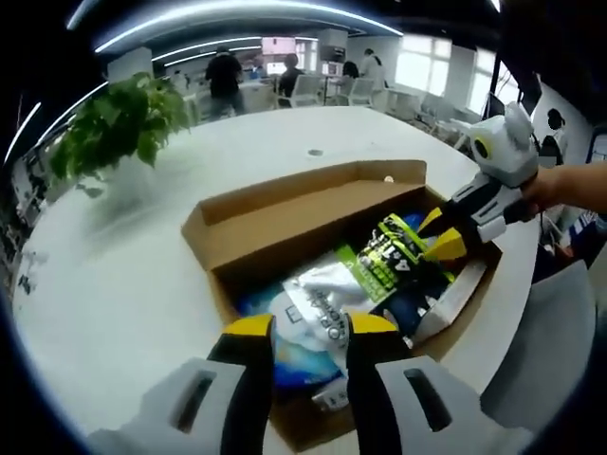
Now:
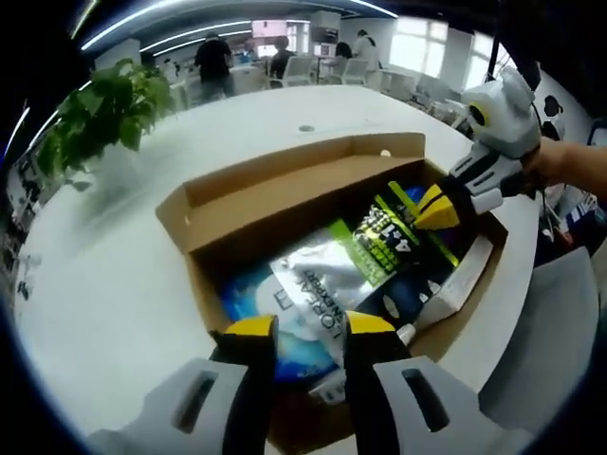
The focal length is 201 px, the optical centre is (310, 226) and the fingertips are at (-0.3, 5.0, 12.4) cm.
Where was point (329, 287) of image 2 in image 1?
[336, 303]
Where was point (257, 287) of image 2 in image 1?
[270, 303]
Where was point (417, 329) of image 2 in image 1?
[414, 342]
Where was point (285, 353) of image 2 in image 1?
[292, 362]
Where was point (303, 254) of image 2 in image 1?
[312, 274]
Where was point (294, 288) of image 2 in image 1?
[304, 304]
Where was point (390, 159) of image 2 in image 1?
[393, 185]
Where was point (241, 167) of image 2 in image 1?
[255, 189]
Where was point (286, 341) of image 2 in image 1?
[294, 352]
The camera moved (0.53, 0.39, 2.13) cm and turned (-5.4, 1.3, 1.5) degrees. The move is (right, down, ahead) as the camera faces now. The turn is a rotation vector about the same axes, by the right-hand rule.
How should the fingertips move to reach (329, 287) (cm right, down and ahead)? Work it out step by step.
Match in image 1: (336, 303)
Lens distortion: small
With the camera's turn undone = (336, 303) rotated by (5.4, -1.3, -1.5) degrees = (332, 281)
Disparity in y = 281 − 287 = -6 px, too small to triangulate
Depth by eye ≈ 16.8 cm
Right of the camera ≈ 1.7 cm
Down from the camera ≈ 5.3 cm
From the fingertips = (right, down, depth) − fingertips = (1.7, 5.3, 16.8) − (-0.3, 5.0, 12.4) = (2.0, 0.3, 4.4) cm
Between the fingers? no
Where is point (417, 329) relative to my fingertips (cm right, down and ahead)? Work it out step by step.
Match in image 1: (414, 342)
Lens distortion: too large to triangulate
Depth by eye ≈ 15.5 cm
Right of the camera ≈ 10.3 cm
Down from the camera ≈ 10.0 cm
From the fingertips = (right, down, depth) − fingertips = (10.3, 10.0, 15.5) − (-0.3, 5.0, 12.4) = (10.6, 5.0, 3.1) cm
Between the fingers? no
